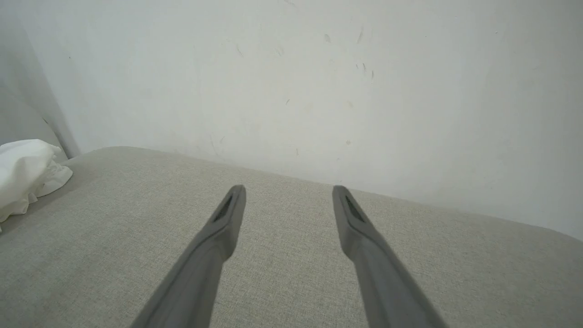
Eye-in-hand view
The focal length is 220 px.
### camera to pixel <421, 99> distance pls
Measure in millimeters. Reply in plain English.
Estimated at 432mm.

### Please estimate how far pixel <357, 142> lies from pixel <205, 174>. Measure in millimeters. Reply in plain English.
My estimate is 338mm.

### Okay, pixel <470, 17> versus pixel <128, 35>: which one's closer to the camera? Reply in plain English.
I'd say pixel <470, 17>.

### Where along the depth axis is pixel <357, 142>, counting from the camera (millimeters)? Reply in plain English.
About 516mm.

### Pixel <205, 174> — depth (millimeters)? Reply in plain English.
Close to 451mm.

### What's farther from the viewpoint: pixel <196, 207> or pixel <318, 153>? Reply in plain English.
Pixel <318, 153> is more distant.

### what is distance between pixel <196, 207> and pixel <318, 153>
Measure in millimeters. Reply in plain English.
That's roughly 322mm.

